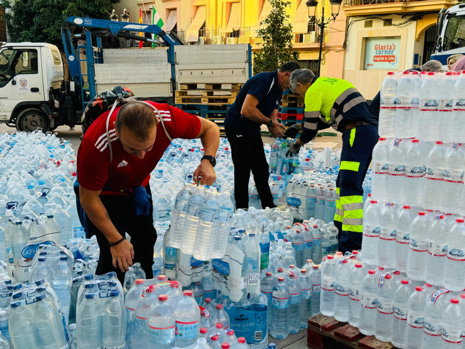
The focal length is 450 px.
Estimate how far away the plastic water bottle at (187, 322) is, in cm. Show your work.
Opposite edges: (187, 290), (187, 346)
Physical span ≈ 33.9 cm
Apparent span = 346 - 290 = 56 px
Depth = focal length × physical span / apparent span = 450 × 33.9 / 56 = 272.4 cm
